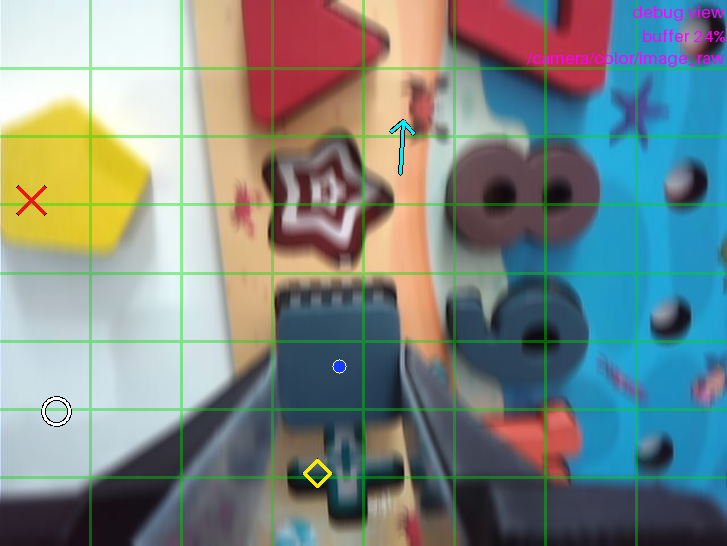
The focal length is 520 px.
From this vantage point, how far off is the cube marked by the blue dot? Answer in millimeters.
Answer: ~134 mm
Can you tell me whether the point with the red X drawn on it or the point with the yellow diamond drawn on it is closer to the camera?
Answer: The point with the red X drawn on it
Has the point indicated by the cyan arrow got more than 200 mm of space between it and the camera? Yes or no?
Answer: No
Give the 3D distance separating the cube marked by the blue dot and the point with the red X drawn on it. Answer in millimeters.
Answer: ~81 mm
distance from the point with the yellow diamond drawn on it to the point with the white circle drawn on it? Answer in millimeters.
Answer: ~75 mm
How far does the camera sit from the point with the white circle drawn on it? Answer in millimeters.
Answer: ~138 mm
